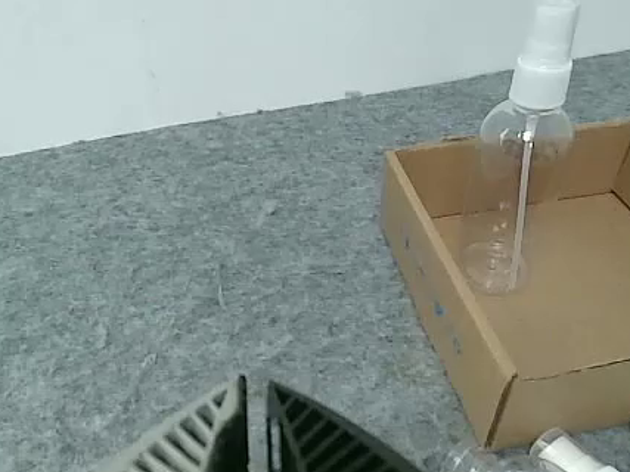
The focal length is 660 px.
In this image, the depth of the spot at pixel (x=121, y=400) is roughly 36.7 centimetres.
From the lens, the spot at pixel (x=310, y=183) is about 51.5 centimetres away.
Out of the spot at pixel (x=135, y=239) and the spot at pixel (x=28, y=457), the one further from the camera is the spot at pixel (x=135, y=239).
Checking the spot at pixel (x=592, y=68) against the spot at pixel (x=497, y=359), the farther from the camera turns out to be the spot at pixel (x=592, y=68).
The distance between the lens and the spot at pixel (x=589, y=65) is 62.2 centimetres.
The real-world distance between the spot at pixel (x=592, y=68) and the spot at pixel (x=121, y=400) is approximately 50.4 centimetres.
